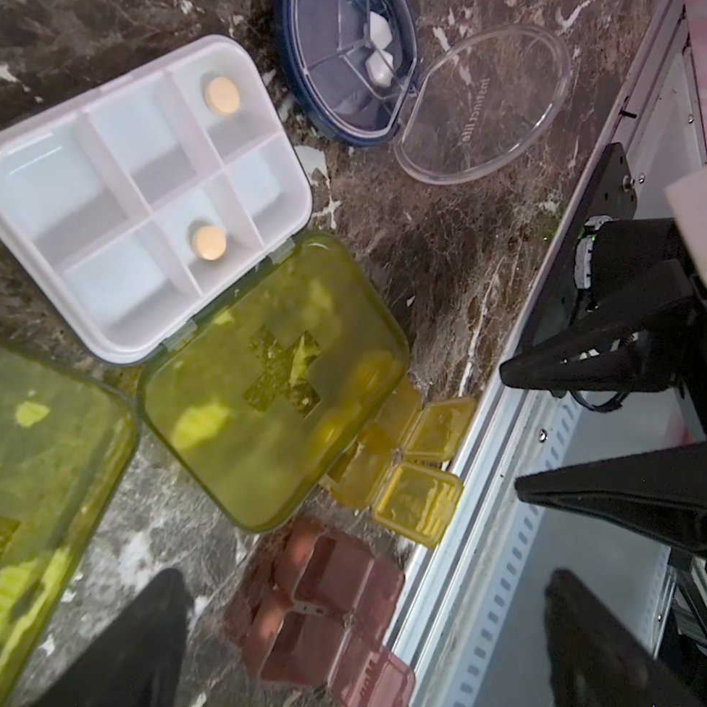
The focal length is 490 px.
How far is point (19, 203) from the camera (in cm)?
12.6
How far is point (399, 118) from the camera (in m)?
0.219
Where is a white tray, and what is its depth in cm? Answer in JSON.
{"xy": [98, 182], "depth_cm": 13.7}
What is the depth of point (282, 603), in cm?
19.4
